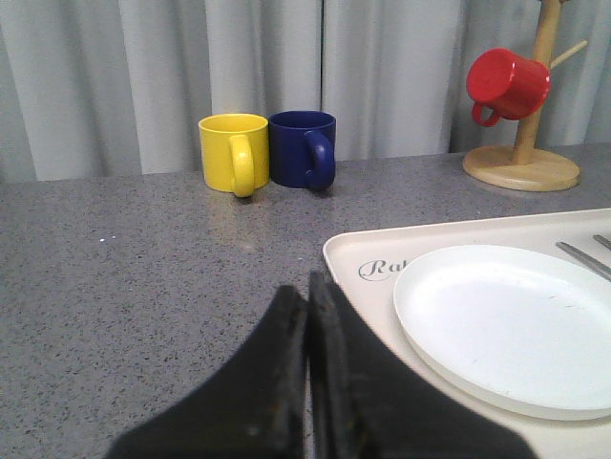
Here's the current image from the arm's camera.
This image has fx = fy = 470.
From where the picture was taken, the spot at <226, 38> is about 60.3 cm away.
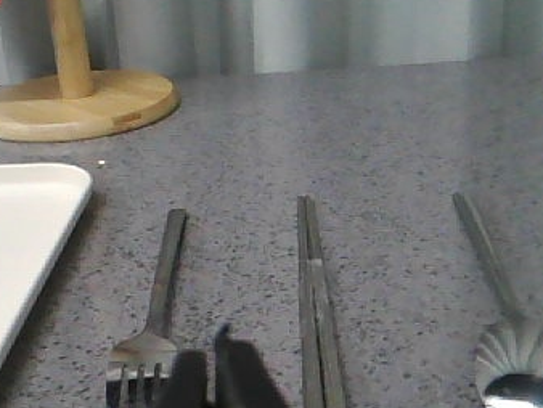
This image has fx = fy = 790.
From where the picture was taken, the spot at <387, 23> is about 65.1 cm away.
